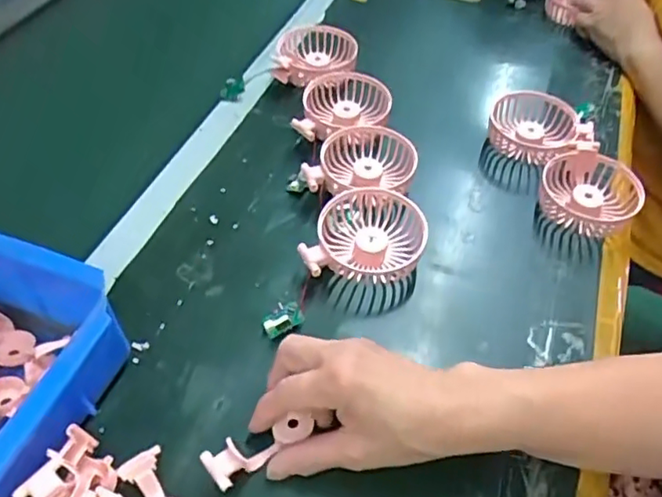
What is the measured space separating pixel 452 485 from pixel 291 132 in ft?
1.21

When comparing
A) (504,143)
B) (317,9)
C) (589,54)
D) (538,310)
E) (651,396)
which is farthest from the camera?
(317,9)

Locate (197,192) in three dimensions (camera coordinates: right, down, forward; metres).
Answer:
(-0.125, -0.052, 0.564)

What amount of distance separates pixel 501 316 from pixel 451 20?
520mm

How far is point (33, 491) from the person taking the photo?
34.5cm

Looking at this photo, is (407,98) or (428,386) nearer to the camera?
(428,386)

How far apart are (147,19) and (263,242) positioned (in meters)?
0.45

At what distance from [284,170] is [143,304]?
7.24 inches

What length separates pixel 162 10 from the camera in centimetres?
78.4

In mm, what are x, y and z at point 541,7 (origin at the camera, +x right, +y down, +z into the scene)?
(286, -327, 794)

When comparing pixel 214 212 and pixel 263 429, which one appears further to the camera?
pixel 214 212

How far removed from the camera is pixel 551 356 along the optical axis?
449 mm

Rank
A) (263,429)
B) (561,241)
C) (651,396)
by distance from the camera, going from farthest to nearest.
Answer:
(561,241)
(263,429)
(651,396)

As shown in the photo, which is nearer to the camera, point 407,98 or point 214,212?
point 214,212

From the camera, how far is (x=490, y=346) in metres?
0.45

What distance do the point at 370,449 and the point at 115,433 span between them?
0.584 ft

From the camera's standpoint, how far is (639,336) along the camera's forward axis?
132.0 centimetres

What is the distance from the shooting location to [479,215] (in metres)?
0.54

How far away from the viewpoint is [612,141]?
0.61 metres

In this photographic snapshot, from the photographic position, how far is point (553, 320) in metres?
0.47

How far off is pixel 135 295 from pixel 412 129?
936mm

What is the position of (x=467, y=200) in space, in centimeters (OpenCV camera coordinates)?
(12.8, -4.5, 55.2)

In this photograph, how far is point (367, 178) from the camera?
0.56 m
